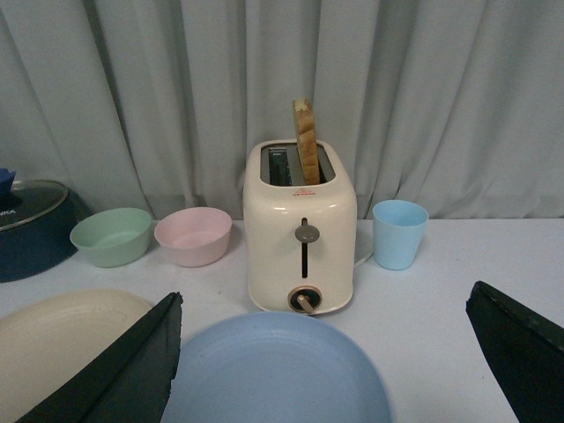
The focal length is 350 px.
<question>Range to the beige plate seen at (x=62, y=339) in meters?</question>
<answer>0.401 meters.</answer>
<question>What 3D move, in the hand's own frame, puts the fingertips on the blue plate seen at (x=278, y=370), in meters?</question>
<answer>Left: 0.013 meters, down: 0.251 meters, forward: 0.158 meters.</answer>
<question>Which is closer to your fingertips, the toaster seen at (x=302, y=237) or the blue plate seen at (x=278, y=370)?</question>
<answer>The toaster.</answer>
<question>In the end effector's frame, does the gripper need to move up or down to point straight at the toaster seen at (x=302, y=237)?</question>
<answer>Down.</answer>
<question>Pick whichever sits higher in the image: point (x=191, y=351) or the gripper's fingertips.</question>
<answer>The gripper's fingertips.</answer>
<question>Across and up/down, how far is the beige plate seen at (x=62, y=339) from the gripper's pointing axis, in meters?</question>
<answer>Left: 0.263 meters, down: 0.255 meters.</answer>
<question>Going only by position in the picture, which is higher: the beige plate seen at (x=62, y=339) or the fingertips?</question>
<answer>The fingertips.</answer>
